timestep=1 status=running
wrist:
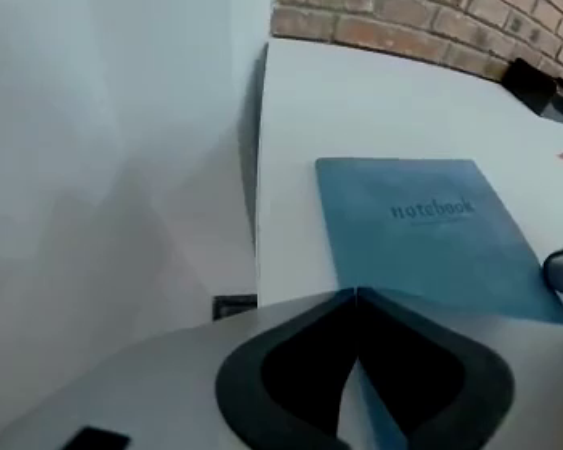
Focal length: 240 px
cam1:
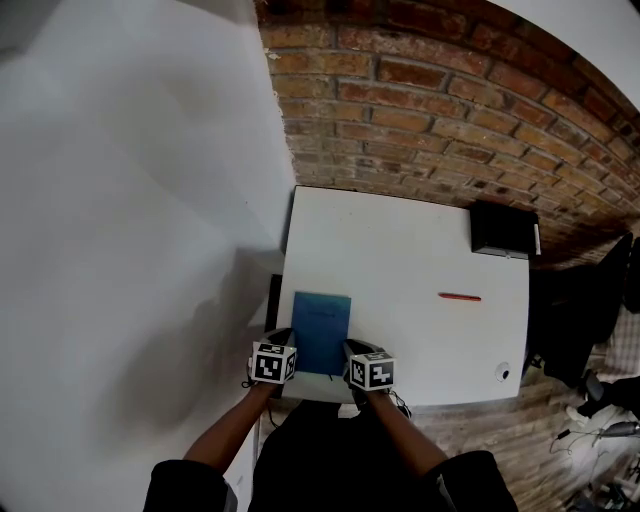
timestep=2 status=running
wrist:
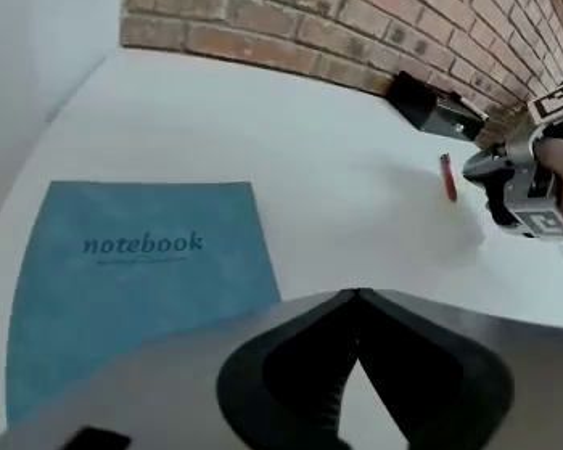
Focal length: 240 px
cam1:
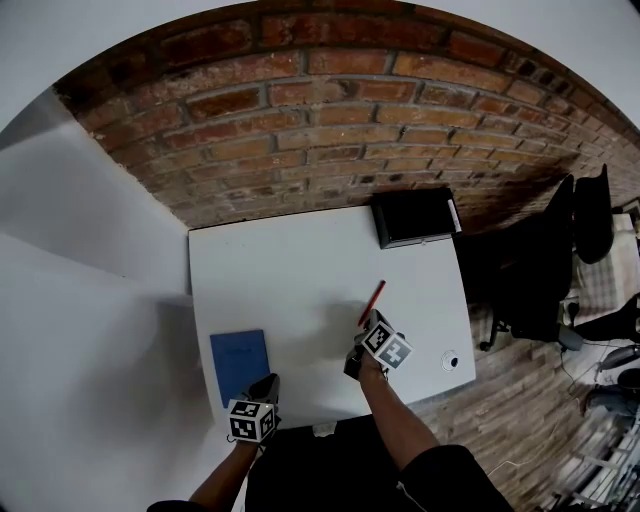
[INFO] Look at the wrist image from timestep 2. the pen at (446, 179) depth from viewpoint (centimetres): 31
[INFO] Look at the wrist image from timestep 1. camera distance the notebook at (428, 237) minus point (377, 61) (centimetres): -18
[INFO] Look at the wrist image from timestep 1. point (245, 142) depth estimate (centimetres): 31
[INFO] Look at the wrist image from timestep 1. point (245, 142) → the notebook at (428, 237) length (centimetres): 25
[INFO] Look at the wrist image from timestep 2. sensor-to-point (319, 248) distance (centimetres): 19
